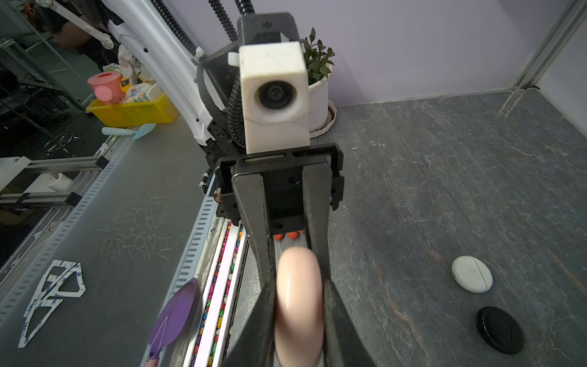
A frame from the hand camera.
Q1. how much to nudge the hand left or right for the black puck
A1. Taken left-right from the claw, the black puck is located 27.2 centimetres right.

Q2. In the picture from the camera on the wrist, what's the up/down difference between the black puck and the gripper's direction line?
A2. In the end effector frame, the vertical misalignment between the approach axis and the black puck is 20.5 centimetres down.

